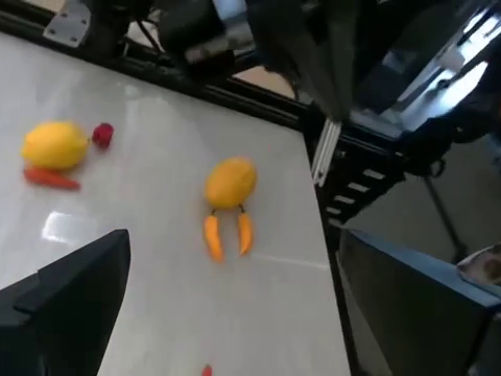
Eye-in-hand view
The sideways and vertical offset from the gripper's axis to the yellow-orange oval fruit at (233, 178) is 2.3 cm to the right and 6.6 cm down.
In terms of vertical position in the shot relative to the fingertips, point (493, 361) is further down.
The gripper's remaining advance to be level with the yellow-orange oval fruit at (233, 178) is 28.3 cm.
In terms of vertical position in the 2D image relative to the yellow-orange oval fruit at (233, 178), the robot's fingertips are further down.
